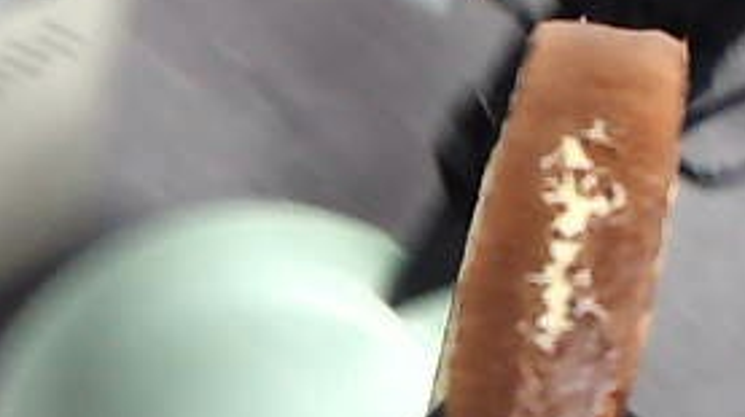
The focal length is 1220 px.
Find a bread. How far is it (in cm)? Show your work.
Position in the image: (563, 256)
Edge pixels: (454, 306), (643, 346)
Span in the image = sqrt((643 - 454)^2 + (346 - 306)^2) = 193 px
Actual span ≈ 1.6 cm
Distance = focal length * actual span / span in the image = 1220 * 1.6 / 193 = 10.1 cm
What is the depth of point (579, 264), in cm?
9.9
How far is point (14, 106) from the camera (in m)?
0.376
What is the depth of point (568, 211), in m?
0.100
